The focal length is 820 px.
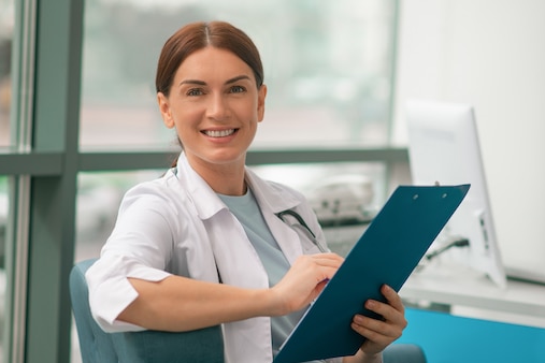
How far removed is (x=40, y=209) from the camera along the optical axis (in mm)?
2724

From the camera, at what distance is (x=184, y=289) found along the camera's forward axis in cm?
142

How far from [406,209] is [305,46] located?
270 cm

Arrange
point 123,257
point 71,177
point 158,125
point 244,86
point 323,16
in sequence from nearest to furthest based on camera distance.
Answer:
point 123,257
point 244,86
point 71,177
point 158,125
point 323,16

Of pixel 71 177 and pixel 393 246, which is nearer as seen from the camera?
pixel 393 246

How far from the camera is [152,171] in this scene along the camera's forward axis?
10.4 ft

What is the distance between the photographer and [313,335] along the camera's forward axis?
1.46 metres

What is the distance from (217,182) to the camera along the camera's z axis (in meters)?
1.76

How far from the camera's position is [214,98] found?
1.65 metres

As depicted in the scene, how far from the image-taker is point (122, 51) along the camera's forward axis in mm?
3138

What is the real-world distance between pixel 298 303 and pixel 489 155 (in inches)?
121

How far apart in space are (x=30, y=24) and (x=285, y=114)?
150 centimetres

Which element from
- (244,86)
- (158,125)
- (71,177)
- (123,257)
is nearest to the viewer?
(123,257)

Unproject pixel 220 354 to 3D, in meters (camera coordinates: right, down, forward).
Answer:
(-0.09, 0.31, 1.45)

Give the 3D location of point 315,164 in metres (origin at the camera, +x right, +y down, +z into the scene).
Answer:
(0.20, -0.08, 3.80)

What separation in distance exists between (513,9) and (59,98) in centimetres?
257

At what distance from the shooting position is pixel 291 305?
149 centimetres

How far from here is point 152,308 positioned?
1.39m

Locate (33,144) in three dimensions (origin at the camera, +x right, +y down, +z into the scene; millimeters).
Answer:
(-793, -123, 2735)

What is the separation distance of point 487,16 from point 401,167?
91 centimetres

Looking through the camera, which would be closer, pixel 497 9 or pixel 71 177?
pixel 71 177

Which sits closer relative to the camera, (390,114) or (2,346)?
(2,346)

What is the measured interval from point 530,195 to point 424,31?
41.2 inches
